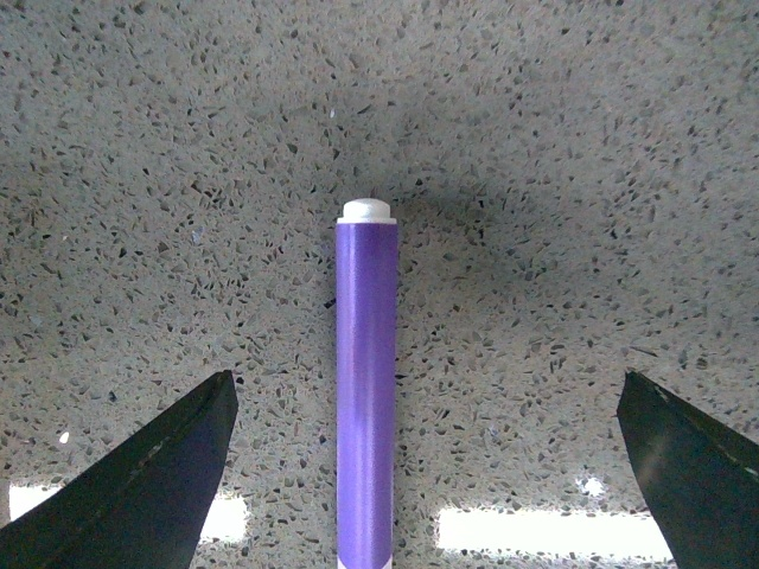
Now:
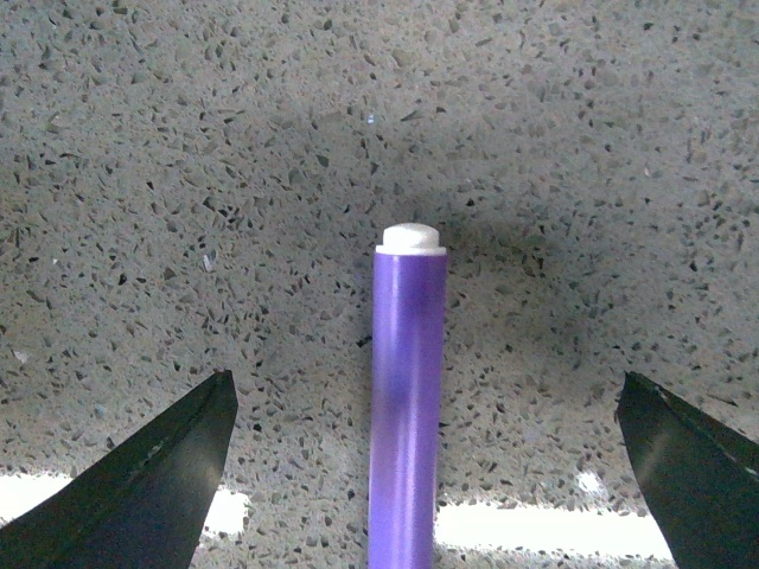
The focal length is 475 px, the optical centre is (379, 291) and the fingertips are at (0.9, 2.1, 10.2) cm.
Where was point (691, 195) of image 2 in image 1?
[609, 173]
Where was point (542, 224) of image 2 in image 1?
[481, 200]
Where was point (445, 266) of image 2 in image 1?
[397, 235]
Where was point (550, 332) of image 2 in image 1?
[492, 293]
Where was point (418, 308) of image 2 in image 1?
[373, 274]
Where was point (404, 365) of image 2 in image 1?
[363, 329]
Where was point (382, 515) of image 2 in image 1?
[348, 470]
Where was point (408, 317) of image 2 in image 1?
[365, 282]
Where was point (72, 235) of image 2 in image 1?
[80, 215]
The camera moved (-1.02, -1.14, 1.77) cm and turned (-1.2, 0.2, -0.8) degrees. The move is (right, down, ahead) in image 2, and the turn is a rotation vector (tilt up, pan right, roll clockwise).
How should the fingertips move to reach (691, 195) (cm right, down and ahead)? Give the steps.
Match in image 1: (609, 173)
Lens distortion: small
With the camera's turn undone = (609, 173) rotated by (1.2, -0.2, 0.8) degrees = (610, 166)
Disparity in x = 610 - 691 = -81 px
Pixels from centre = 610 - 379 = 231 px
Depth = (focal length * move right - pixels from centre * move ahead) / disparity = (475 * (-1.02) - 231 * 1.77) / (-81) = (-484.5 - 408.87) / (-81) = -893.37 / (-81) = 11.0 cm
Right of the camera = (x - centre x) * depth / focal length = (691 - 379) * 11.0 / 475 = 7.2 cm
Down from the camera = (y - centre y) * depth / focal length = (195 - 291) * 11.0 / 475 = -2.2 cm
Offset = (right, down, depth) - fingertips = (7.2, -2.2, 11.0) - (0.9, 2.1, 10.2) = (6.3, -4.3, 0.8) cm
Would the fingertips close on that exact spot? no
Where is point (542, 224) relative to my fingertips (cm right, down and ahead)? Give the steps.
Match in image 1: (481, 200)
Lens distortion: small
With the camera's turn undone = (481, 200) rotated by (1.2, -0.2, 0.8) degrees = (481, 191)
Disparity in x = 481 - 542 = -61 px
Pixels from centre = 481 - 379 = 102 px
Depth = (focal length * move right - pixels from centre * move ahead) / disparity = (475 * (-1.02) - 102 * 1.77) / (-61) = (-484.5 - 180.54) / (-61) = -665.04 / (-61) = 10.9 cm
Right of the camera = (x - centre x) * depth / focal length = (542 - 379) * 10.9 / 475 = 3.7 cm
Down from the camera = (y - centre y) * depth / focal length = (224 - 291) * 10.9 / 475 = -1.5 cm
Offset = (right, down, depth) - fingertips = (3.7, -1.5, 10.9) - (0.9, 2.1, 10.2) = (2.8, -3.6, 0.7) cm
Would the fingertips close on that exact spot? no
